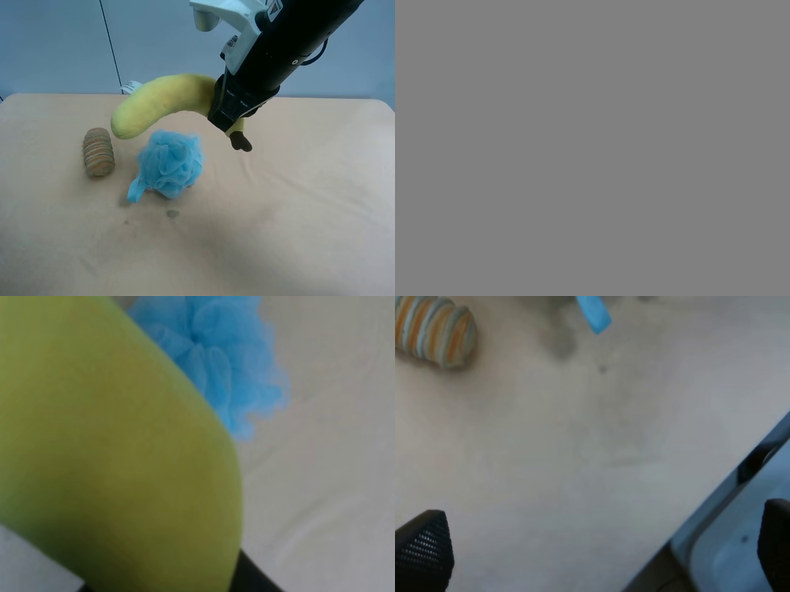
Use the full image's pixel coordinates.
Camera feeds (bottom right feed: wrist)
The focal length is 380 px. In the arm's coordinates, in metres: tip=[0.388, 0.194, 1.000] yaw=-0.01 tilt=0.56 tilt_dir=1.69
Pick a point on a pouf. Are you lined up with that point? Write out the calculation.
Pouf: pixel (436, 331)
Spot straight below the gripper: (619, 508)
Error right in the image ≈ -0.162 m
Error up in the image ≈ 0.168 m
Image right, in the arm's axes = (cos(yaw), sin(yaw)) = (cos(-0.01), sin(-0.01)) = (1.000, -0.010)
Image up, in the arm's axes = (-sin(yaw), cos(yaw)) = (0.010, 1.000)
Move = error right · image right + error up · image up = -0.162 · (1.000, -0.010) + 0.168 · (0.010, 1.000) = (-0.160, 0.170) m
Target = tip + move = (0.388, 0.194) + (-0.160, 0.170) = (0.228, 0.364) m
Distance to move = √((-0.160)² + 0.170²) = 0.233 m
Lined up (within 0.02 m)? 0.233 ≥ 0.02, so no
